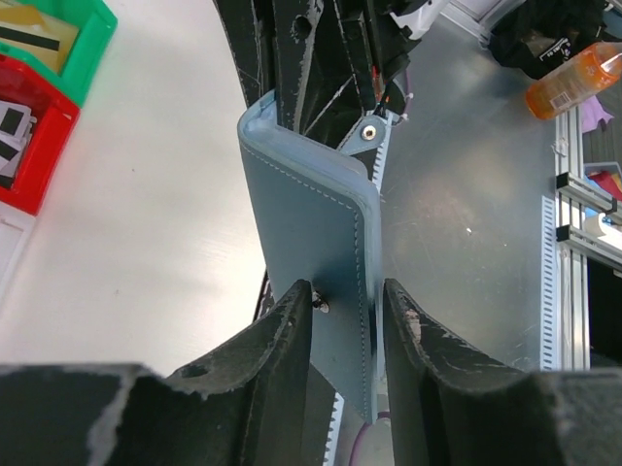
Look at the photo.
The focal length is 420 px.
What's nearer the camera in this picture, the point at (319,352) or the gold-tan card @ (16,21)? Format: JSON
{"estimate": "point at (319,352)"}
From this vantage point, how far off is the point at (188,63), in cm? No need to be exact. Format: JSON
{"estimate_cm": 54}
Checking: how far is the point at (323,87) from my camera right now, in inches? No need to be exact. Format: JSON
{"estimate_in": 8}
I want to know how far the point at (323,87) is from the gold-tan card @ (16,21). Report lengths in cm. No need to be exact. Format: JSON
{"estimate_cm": 43}
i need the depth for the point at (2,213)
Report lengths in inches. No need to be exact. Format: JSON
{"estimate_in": 15}
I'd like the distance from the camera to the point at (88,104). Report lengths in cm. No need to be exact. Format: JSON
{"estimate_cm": 48}
